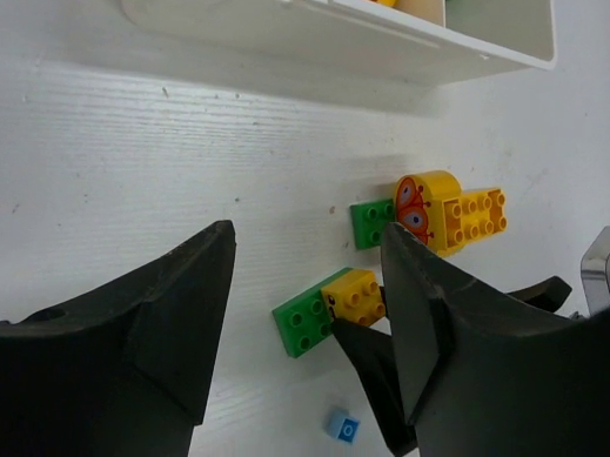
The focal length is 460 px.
Where would you grab the yellow-orange lego near (444, 216), its right or left side, to pull it in toward the middle of the image?
Answer: left
Holding the yellow-orange lego near (444, 216) still, which way must the gripper be shifted, right or left as the camera sees it, to end up at the yellow-orange lego near (444, 216)?
Answer: right
